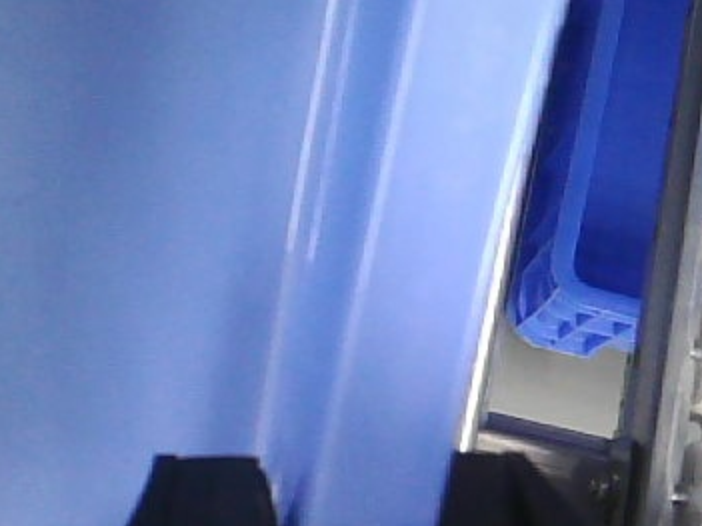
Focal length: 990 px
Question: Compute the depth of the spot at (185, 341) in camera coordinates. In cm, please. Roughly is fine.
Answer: 19 cm

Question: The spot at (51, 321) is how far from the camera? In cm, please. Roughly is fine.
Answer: 19 cm

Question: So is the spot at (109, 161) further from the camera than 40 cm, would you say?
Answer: no

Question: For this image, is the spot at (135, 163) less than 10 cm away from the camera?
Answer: no

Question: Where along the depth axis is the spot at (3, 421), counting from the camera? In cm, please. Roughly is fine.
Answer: 19 cm

